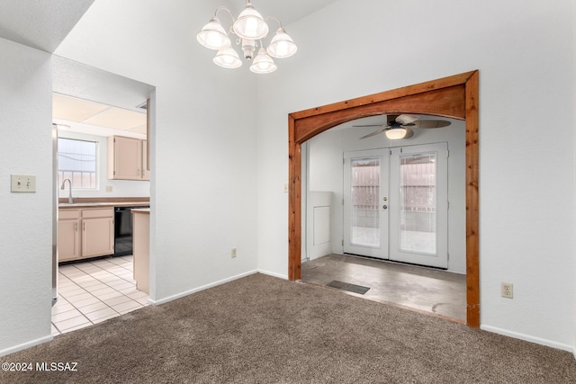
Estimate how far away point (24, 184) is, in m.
1.98
